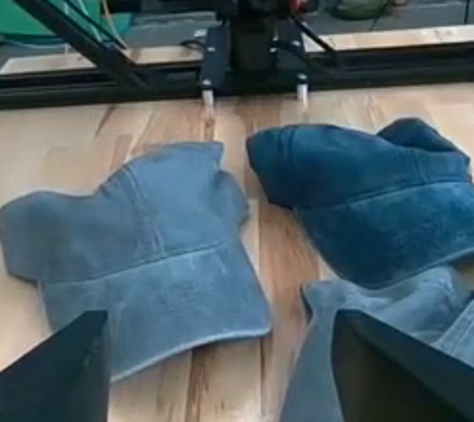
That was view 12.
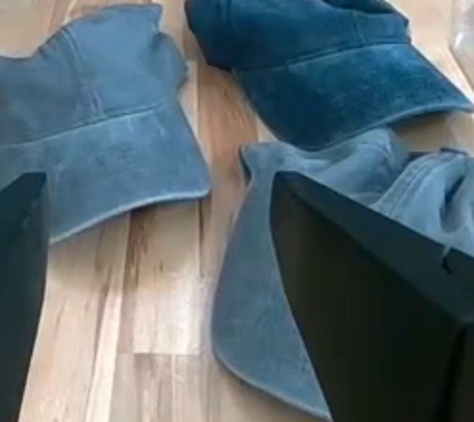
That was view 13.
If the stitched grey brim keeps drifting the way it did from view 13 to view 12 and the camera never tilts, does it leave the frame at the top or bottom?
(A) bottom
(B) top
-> A
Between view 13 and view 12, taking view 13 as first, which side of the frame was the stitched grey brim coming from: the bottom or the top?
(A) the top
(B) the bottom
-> A
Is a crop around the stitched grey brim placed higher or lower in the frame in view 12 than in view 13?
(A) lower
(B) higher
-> A
